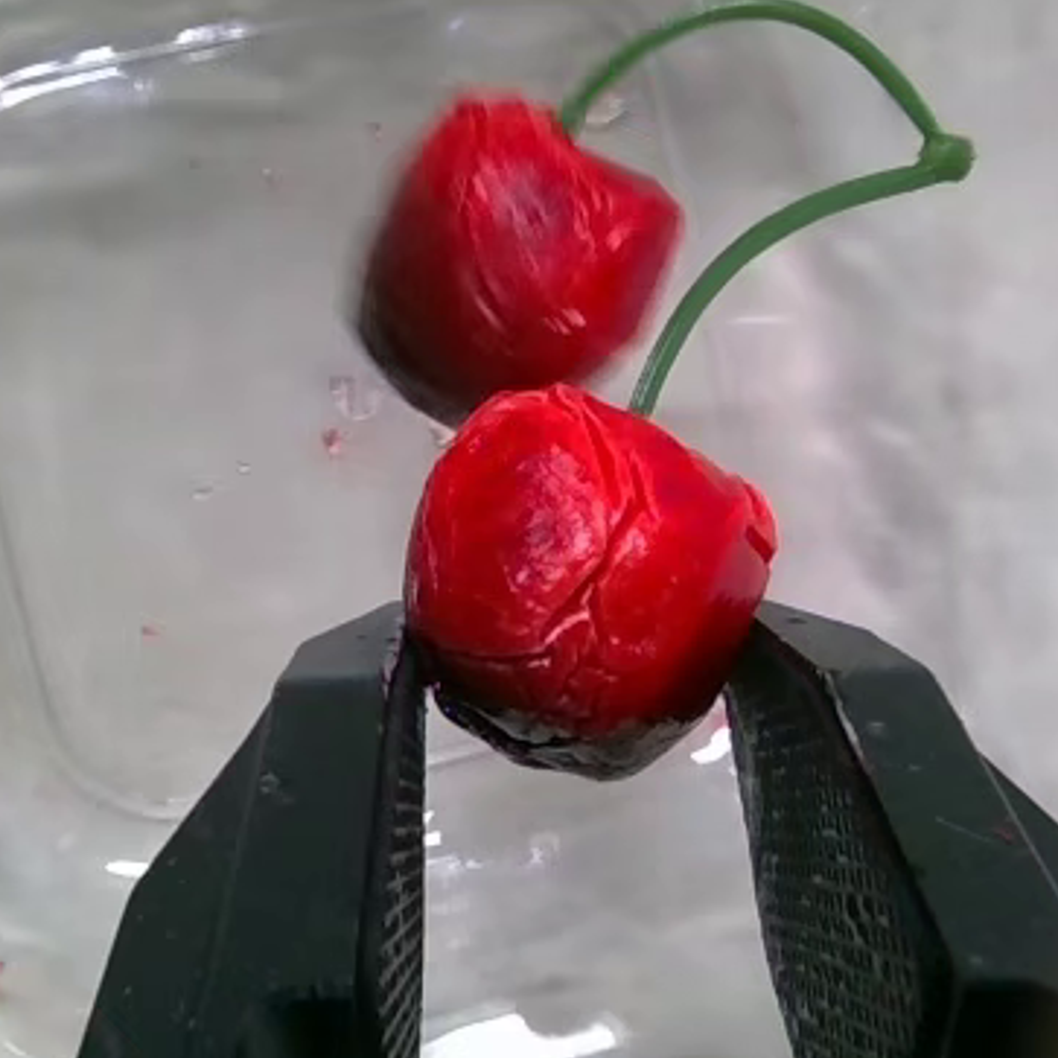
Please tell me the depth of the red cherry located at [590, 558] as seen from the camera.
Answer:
Close to 8.3 centimetres.
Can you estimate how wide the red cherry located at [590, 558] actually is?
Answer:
2.7 centimetres wide.
